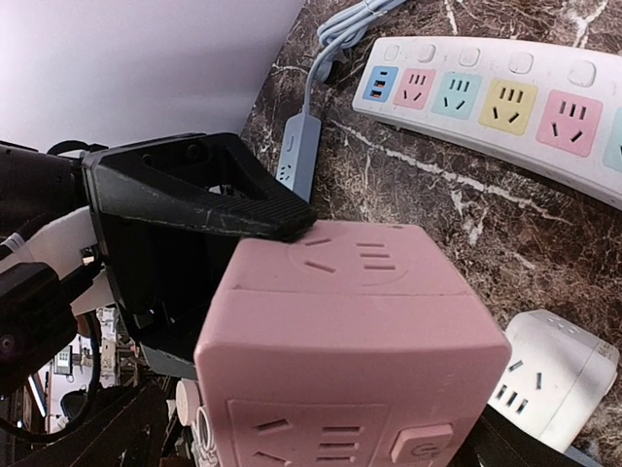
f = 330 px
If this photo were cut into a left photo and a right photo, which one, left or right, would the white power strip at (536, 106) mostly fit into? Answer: right
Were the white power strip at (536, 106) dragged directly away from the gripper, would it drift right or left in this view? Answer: right
